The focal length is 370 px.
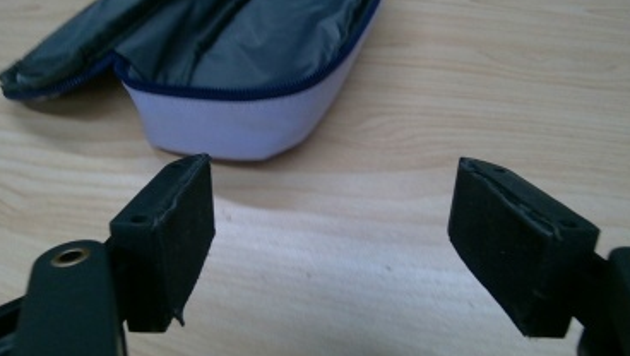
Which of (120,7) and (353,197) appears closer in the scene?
(353,197)

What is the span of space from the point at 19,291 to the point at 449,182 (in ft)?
0.650

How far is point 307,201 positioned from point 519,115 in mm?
127

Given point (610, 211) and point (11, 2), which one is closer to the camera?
point (610, 211)

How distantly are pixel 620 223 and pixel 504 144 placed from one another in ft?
0.190

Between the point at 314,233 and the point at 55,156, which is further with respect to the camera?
the point at 55,156

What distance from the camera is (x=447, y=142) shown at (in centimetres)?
19.5

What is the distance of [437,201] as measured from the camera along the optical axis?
17.5 centimetres

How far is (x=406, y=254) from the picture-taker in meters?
0.161

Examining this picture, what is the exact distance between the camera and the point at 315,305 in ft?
0.488

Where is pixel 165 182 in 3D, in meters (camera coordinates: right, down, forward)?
(-0.034, 0.001, 0.083)

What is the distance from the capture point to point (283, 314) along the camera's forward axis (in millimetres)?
147

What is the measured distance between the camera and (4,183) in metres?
0.189

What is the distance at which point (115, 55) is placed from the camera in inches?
7.64

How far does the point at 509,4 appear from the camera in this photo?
0.268 meters

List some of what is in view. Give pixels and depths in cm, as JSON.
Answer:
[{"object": "case", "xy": [238, 47], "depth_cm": 24.1}]

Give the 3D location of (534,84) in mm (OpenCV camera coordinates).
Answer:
(127, -54, 218)

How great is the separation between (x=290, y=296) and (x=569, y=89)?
195 millimetres
